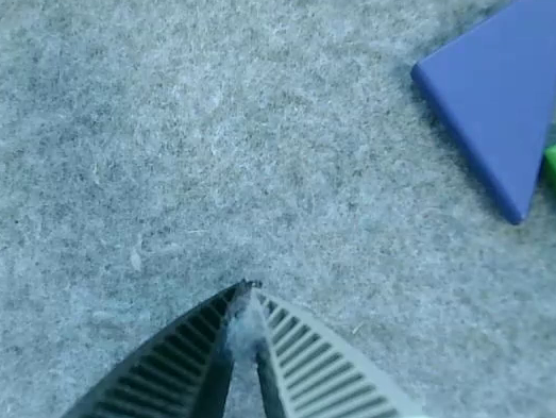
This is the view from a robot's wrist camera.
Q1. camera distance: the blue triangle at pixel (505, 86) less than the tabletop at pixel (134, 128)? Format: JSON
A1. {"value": true}

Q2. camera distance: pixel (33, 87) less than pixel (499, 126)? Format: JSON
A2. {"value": false}

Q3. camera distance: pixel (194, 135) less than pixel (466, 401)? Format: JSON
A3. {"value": false}

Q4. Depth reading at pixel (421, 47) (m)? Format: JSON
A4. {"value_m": 0.128}

